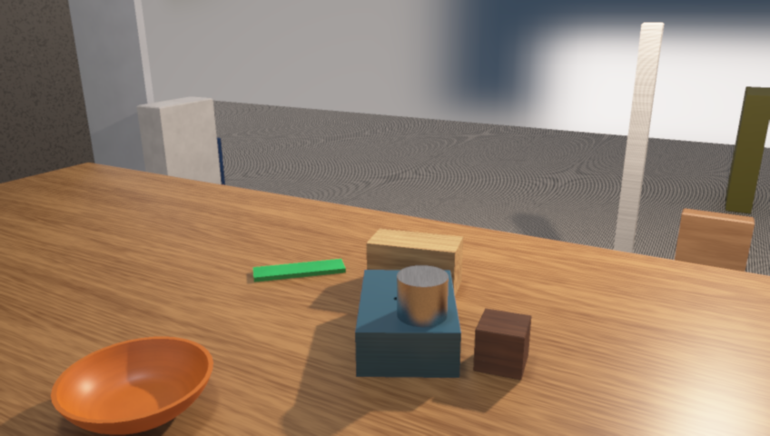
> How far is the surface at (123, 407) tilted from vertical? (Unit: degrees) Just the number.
90
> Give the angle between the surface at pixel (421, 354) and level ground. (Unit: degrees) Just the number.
90
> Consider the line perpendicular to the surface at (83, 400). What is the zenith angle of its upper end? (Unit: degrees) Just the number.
43
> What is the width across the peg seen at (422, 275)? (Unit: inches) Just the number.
1.4
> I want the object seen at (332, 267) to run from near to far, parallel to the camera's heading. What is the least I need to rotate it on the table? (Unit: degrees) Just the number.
77
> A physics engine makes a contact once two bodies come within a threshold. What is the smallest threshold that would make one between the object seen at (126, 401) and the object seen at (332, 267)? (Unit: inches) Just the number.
6.0
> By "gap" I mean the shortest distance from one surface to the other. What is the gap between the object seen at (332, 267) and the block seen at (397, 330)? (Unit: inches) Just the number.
3.0
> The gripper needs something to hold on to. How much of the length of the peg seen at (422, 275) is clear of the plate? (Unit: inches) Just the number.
1.2
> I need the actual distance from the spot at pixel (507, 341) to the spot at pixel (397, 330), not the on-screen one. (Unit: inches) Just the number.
3.0
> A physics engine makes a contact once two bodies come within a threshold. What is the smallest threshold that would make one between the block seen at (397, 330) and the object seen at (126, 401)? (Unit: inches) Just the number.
3.8
